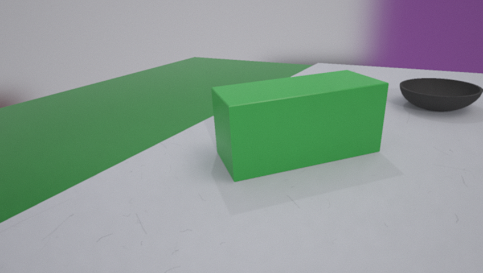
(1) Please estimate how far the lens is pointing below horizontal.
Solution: around 24 deg
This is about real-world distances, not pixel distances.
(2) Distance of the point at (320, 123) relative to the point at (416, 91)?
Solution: around 25.1 cm
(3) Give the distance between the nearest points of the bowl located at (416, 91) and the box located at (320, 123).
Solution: around 10.6 cm
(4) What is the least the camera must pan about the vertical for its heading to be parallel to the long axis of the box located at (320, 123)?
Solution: around 74 deg
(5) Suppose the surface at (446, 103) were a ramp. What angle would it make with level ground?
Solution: around 62 deg
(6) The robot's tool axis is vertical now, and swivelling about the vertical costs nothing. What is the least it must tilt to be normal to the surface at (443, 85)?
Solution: around 64 deg
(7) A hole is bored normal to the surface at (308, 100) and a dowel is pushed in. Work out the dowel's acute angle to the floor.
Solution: around 0 deg
